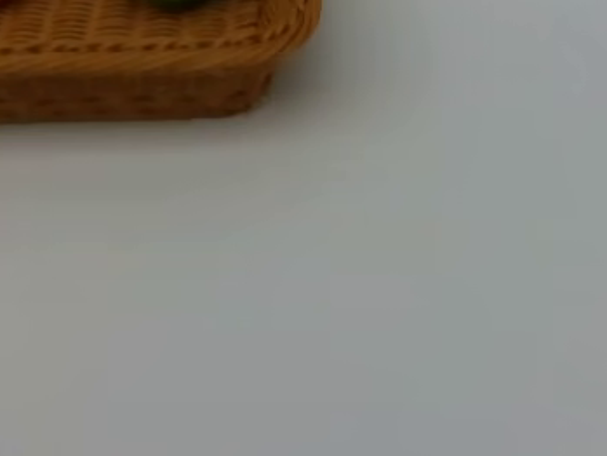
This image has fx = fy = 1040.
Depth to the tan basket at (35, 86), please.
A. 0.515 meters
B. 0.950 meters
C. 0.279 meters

A

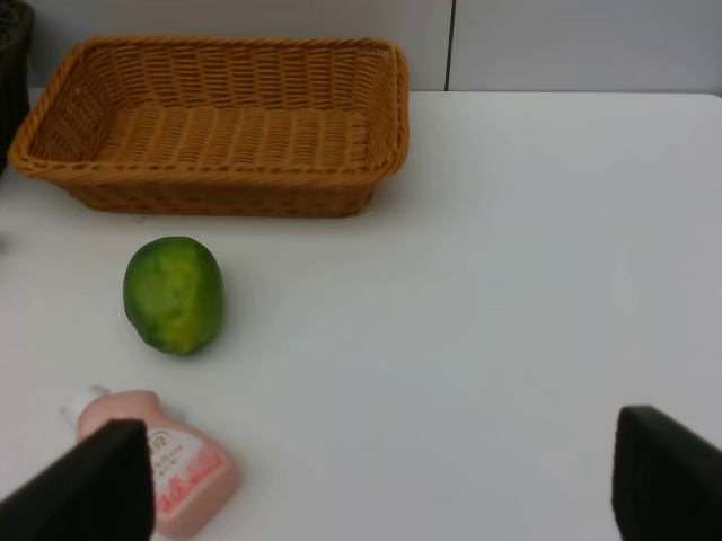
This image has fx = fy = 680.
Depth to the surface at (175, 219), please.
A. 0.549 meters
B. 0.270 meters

A

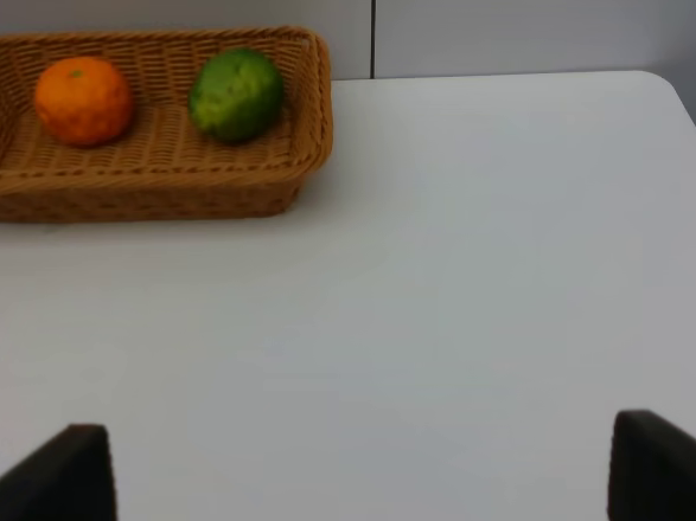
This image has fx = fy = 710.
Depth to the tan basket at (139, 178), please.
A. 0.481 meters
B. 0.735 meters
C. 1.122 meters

A

